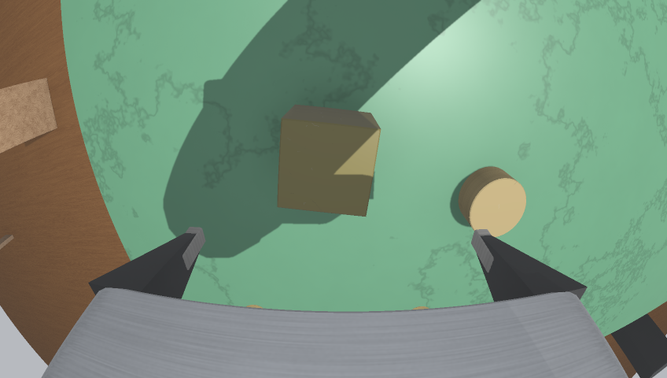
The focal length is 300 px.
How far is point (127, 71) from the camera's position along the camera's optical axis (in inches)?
7.45

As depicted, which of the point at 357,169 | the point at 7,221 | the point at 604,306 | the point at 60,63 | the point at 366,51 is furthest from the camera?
the point at 7,221

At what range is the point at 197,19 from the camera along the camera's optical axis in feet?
0.58

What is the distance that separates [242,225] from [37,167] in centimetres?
183.1

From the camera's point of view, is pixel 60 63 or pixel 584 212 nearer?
pixel 584 212

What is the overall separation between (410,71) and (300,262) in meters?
0.18

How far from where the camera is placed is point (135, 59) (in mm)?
186

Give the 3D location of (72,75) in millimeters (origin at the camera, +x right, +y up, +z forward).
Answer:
(-239, 103, 187)

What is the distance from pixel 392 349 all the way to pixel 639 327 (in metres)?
2.08

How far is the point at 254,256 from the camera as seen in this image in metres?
0.26

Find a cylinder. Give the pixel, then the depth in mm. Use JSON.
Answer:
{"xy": [491, 201], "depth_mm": 202}

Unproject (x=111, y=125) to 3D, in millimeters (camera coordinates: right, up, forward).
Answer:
(-194, 55, 208)

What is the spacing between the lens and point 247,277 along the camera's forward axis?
268 mm

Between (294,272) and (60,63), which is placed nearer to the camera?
(294,272)

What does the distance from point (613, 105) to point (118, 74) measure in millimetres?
444

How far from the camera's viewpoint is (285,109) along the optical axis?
8.04 inches

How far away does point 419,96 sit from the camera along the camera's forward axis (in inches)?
7.82

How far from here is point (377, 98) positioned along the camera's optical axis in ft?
0.66

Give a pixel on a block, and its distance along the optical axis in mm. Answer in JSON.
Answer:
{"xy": [326, 160], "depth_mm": 163}
